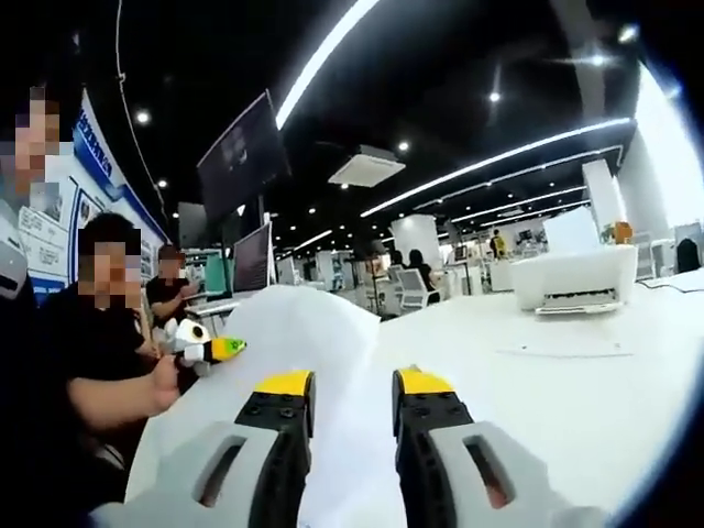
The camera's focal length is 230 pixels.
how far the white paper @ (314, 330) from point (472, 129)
Looks like 3.81 m.

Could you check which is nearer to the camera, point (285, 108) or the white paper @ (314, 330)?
Pretty sure it's the white paper @ (314, 330).

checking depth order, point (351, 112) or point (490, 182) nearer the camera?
Going with point (351, 112).

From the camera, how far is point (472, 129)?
The depth is 2.74 m.

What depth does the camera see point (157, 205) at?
It's roughly 3.20 m from the lens.

